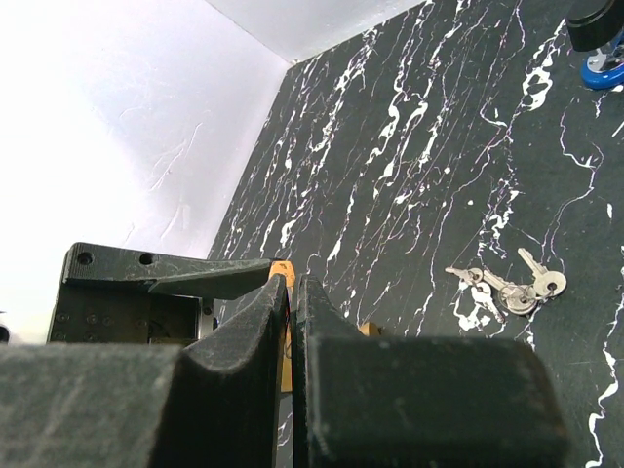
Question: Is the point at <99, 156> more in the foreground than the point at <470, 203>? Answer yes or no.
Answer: No.

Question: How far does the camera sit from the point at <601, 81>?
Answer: 10.8 inches.

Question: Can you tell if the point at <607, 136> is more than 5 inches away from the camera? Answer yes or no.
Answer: Yes.

